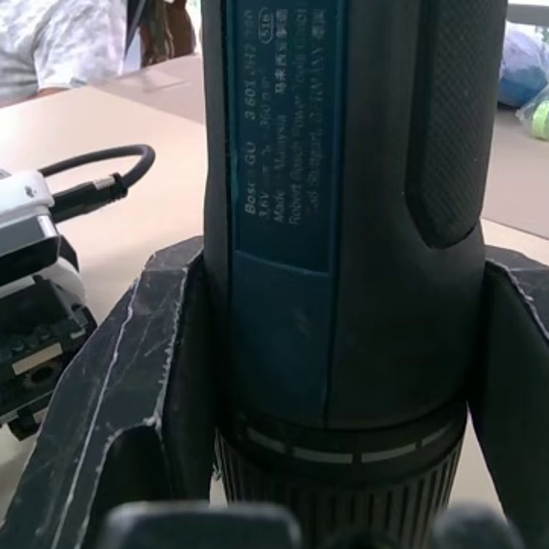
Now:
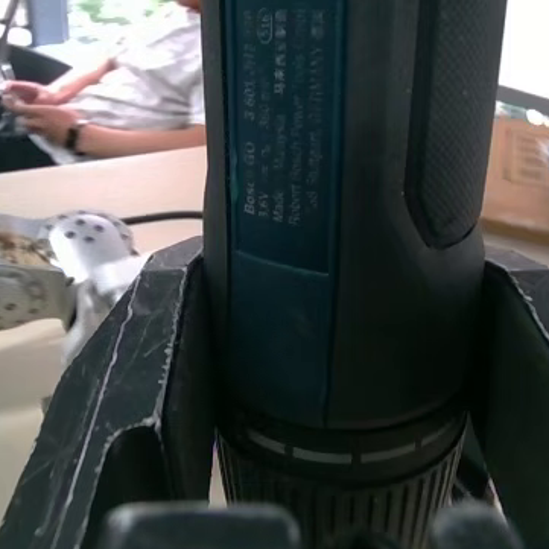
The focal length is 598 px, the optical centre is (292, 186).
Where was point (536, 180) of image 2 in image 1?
hidden
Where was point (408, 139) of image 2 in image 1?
on the gripper
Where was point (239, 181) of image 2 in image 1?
on the gripper
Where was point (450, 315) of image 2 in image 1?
on the gripper
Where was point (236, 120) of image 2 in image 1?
on the gripper
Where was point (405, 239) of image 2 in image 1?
on the gripper
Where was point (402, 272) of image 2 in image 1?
on the gripper
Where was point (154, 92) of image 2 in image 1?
out of view
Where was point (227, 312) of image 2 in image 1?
on the gripper
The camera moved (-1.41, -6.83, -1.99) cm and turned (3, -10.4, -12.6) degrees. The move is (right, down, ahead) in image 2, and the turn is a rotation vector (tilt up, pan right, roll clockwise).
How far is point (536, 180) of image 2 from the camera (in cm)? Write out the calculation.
Match in image 1: hidden, so can't triangulate
Depth by eye ~ 69.3 cm
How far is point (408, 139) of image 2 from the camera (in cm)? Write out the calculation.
Match in image 1: it moves with the camera, so can't triangulate
Depth by eye ~ 6.2 cm
